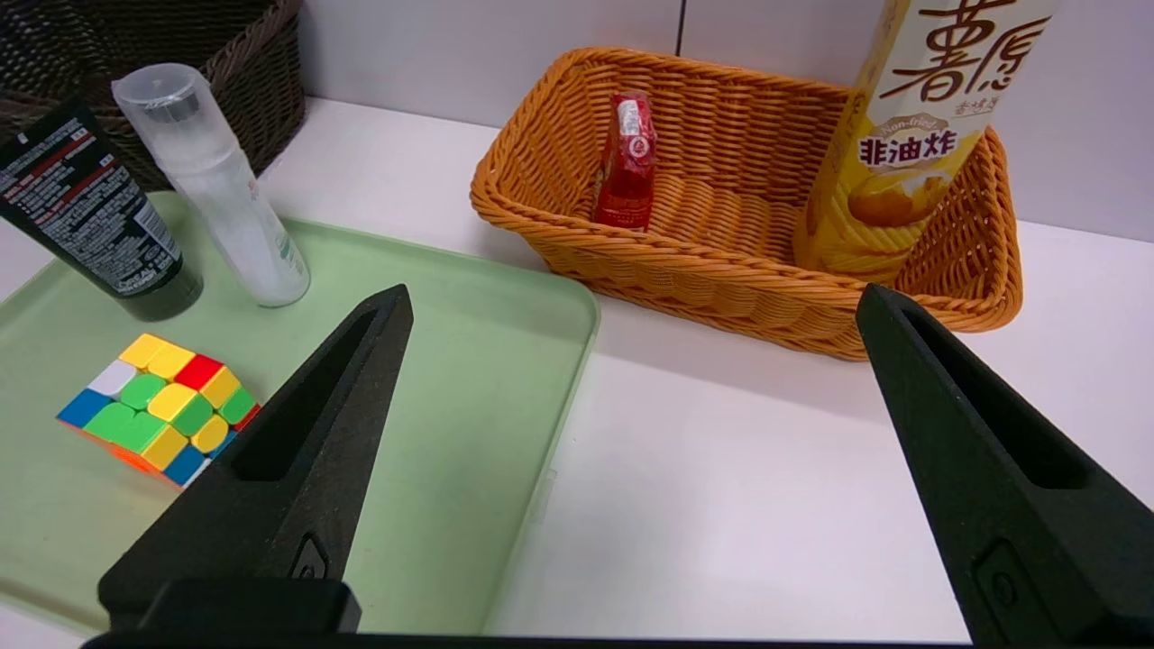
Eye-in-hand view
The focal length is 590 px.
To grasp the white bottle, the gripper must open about 3.7 cm.
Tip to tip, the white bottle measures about 15.3 cm.
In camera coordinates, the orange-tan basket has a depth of 41.9 cm.
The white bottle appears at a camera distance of 27.5 cm.
